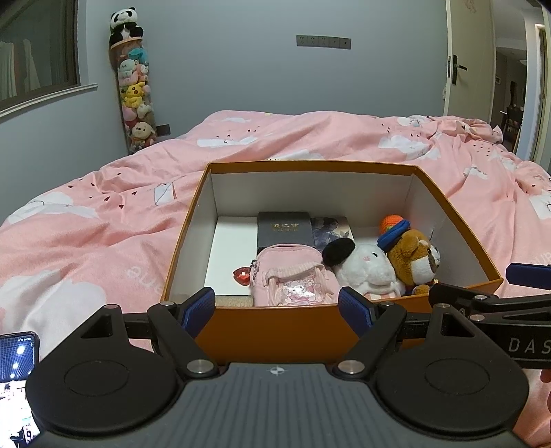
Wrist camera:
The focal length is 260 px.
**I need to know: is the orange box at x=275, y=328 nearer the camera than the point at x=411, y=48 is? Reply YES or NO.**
YES.

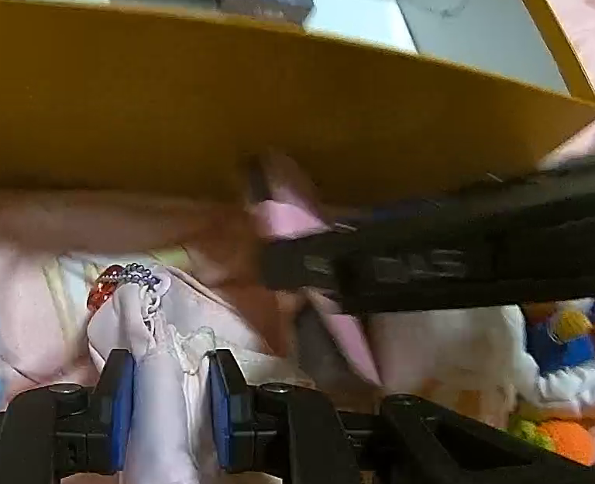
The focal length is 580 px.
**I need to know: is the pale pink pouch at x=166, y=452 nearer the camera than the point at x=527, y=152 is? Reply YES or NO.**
YES.

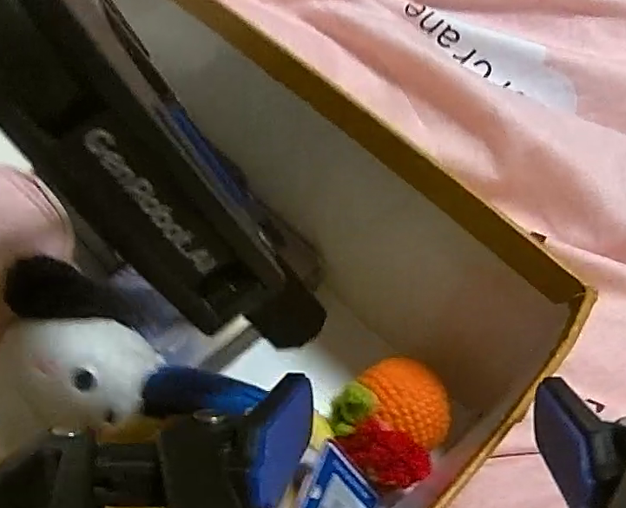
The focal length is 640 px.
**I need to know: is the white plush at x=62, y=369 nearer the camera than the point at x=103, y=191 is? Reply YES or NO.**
NO.

